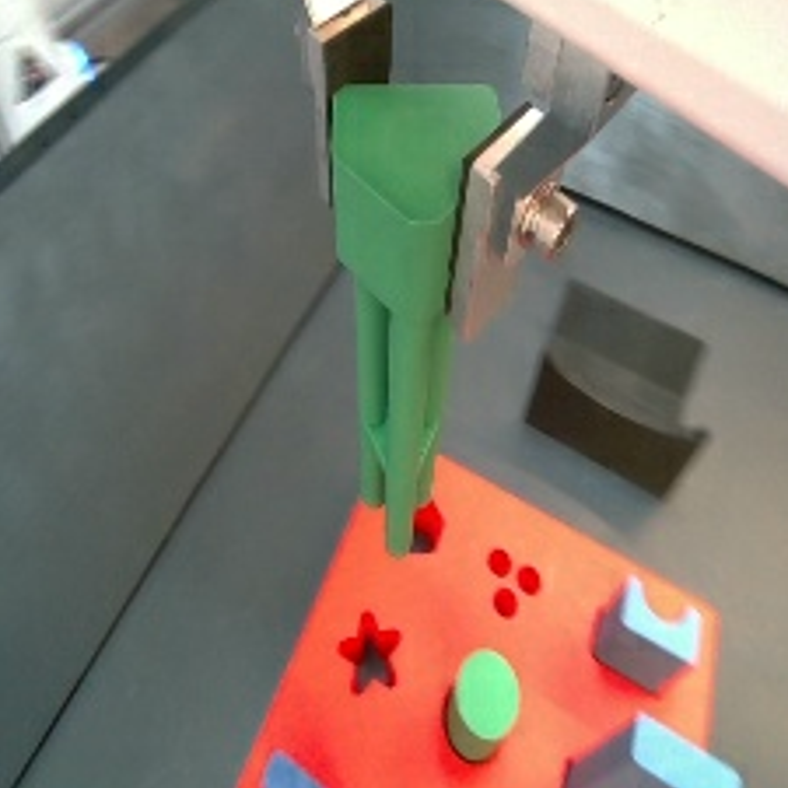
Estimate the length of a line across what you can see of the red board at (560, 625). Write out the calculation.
Real size ≈ 25.6 cm
Opposite edges: (306, 625), (716, 625)
Size in the image = 716 − 306 = 410 px
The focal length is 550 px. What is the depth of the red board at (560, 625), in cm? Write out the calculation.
Distance = focal length × real size / size in the image = 550 × 25.6 / 410 = 34.3 cm
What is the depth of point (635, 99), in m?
0.56
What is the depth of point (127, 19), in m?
0.85
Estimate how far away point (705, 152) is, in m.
0.54
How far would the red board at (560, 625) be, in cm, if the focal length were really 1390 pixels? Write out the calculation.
Distance = focal length × real size / size in the image = 1390 × 25.6 / 410 = 86.8 cm
